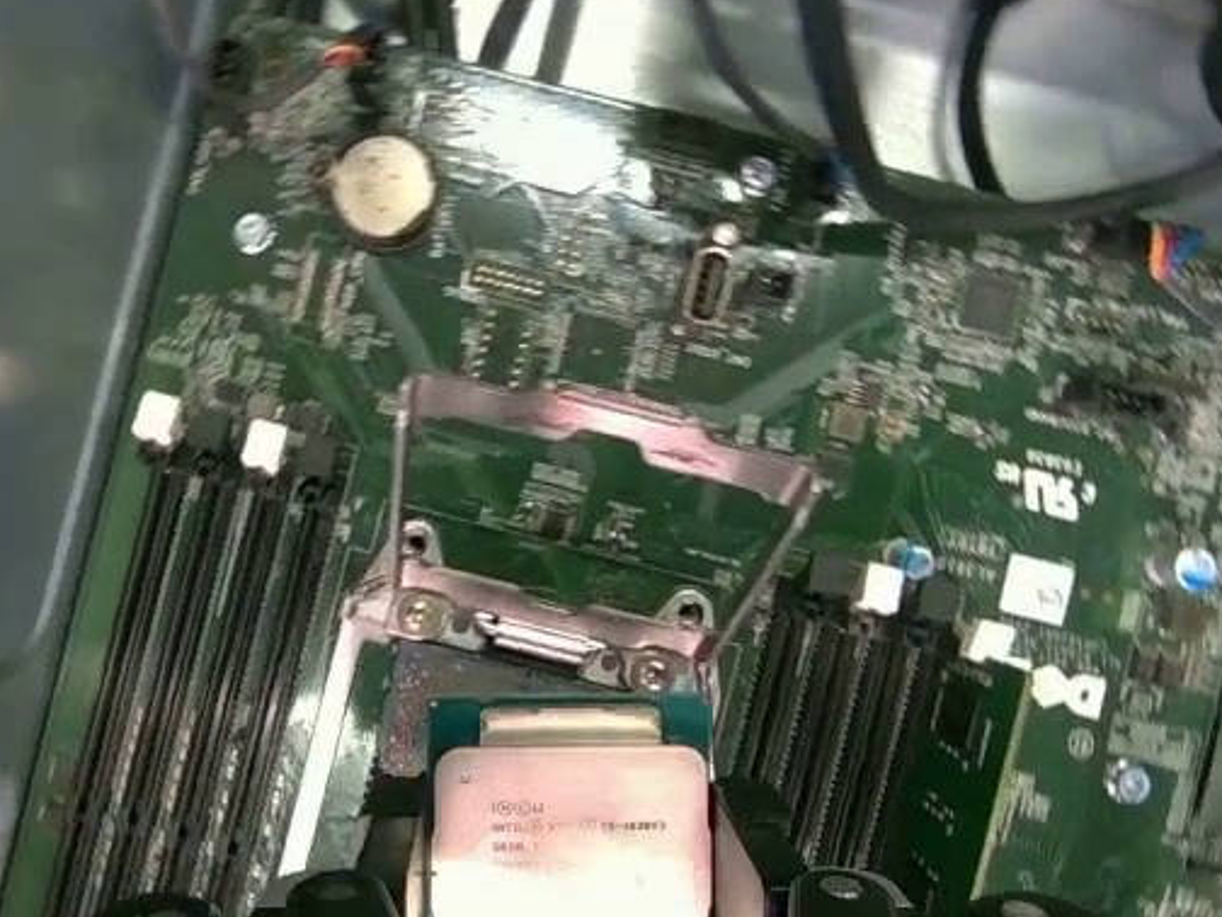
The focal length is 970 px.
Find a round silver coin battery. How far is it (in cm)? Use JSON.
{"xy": [386, 188], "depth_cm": 18.7}
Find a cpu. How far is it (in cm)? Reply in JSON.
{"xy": [568, 874], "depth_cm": 14.8}
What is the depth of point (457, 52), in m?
0.21
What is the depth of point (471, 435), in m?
0.19
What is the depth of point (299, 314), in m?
0.19
